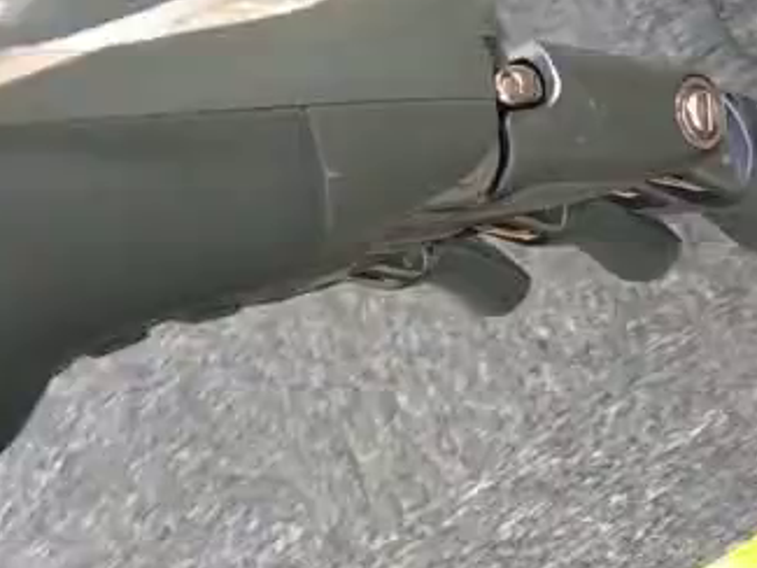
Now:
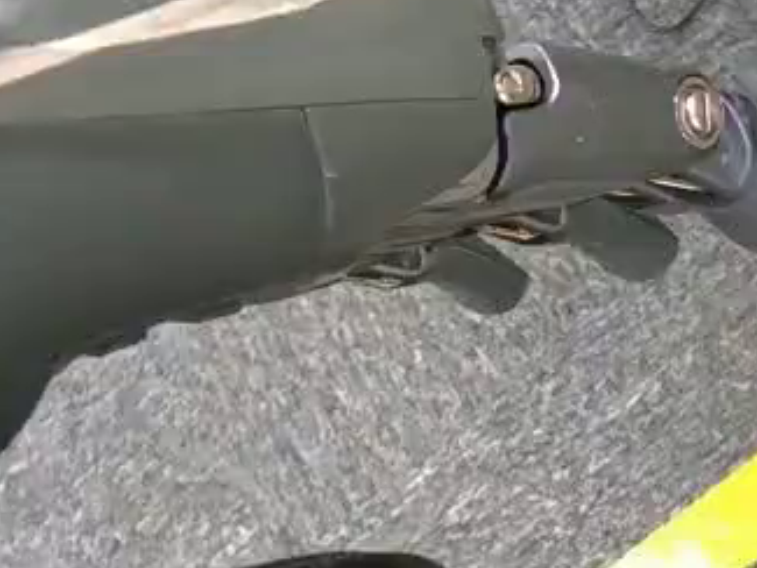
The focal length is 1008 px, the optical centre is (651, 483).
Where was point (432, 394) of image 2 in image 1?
[493, 407]
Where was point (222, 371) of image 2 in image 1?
[285, 367]
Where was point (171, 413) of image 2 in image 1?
[231, 404]
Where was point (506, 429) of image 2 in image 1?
[566, 448]
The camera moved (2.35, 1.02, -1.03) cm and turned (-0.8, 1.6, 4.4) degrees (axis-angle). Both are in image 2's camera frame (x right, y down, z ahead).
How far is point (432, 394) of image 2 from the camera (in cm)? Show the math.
Same point in image 1: (493, 407)
Lens distortion: small
With the camera's turn undone = (493, 407) rotated by (0.8, -1.6, -4.4) degrees = (458, 406)
Shift in x = 458 - 432 = 26 px
Pixels from centre = 458 - 651 = -193 px
Depth = (focal length × move right - pixels from centre × move ahead) / shift = (1008 × 2.35 - (-193) × (-1.03)) / 26 = (2368.8 - 198.79) / 26 = 2170.01 / 26 = 83.5 cm
